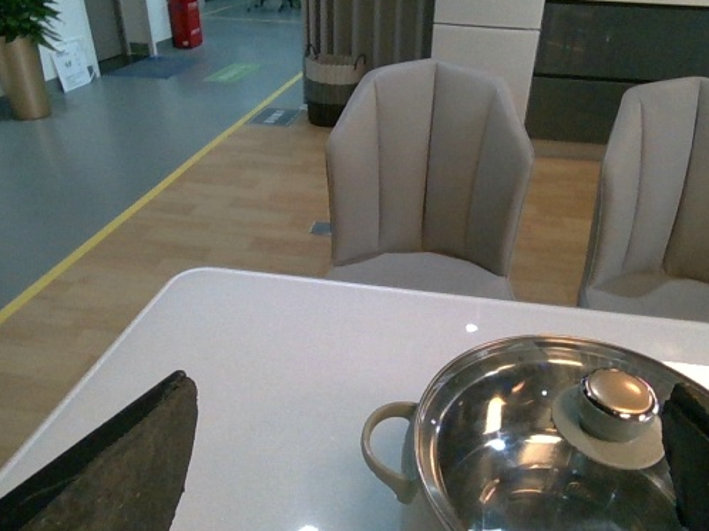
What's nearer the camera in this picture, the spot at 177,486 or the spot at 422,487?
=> the spot at 177,486
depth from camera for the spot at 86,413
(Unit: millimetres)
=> 597 millimetres
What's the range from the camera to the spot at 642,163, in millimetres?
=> 1252 millimetres
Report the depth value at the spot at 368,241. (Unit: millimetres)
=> 1482 millimetres
